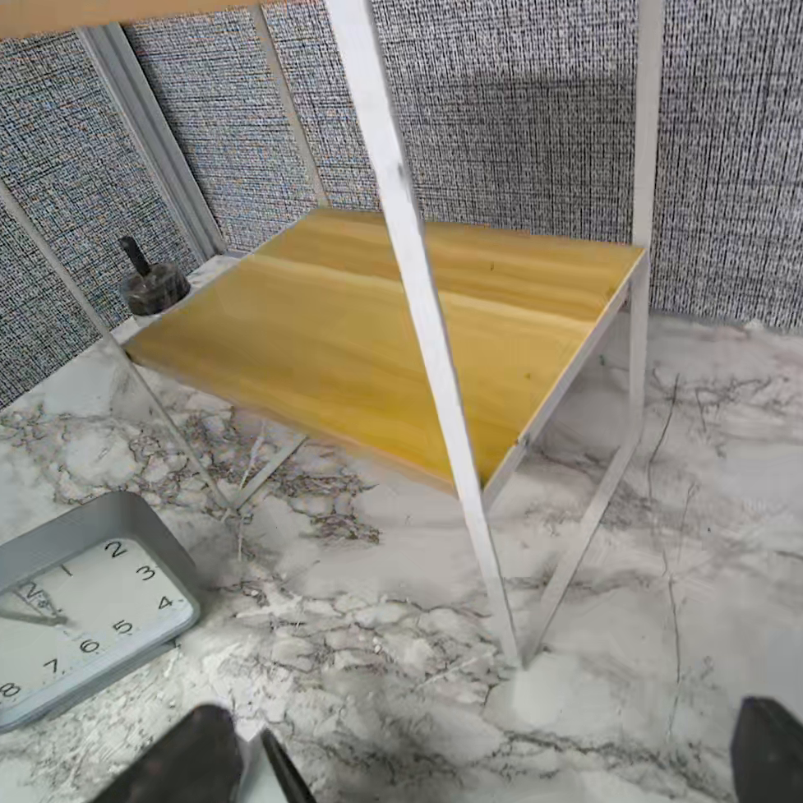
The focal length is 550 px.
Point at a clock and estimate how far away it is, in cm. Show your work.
Location: (7, 639)
Endpoints: (0, 545), (78, 701)
Apparent size = √((78 − 0)² + (701 − 545)²) = 174 px
Real size ≈ 11.4 cm
Distance from the camera = focal length × real size ÷ apparent size = 550 × 11.4 ÷ 174 = 36.0 cm
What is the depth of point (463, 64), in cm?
54.6
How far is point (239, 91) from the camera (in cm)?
70.4
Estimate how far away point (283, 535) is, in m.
0.459
